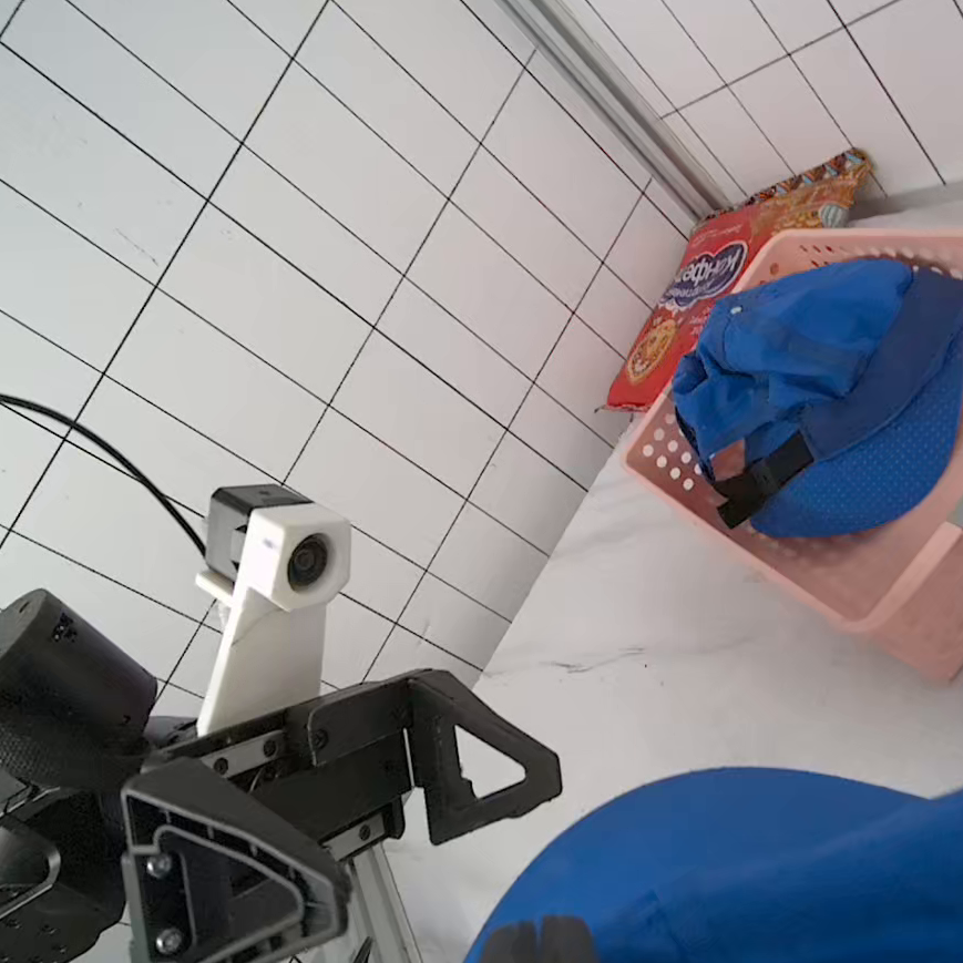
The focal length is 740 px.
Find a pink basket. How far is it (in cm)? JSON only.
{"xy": [909, 590], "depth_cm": 34.1}
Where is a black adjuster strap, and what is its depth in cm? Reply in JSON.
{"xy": [776, 470], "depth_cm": 50.7}
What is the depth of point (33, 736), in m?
0.268
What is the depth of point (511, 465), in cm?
79.6
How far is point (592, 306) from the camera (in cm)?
80.0
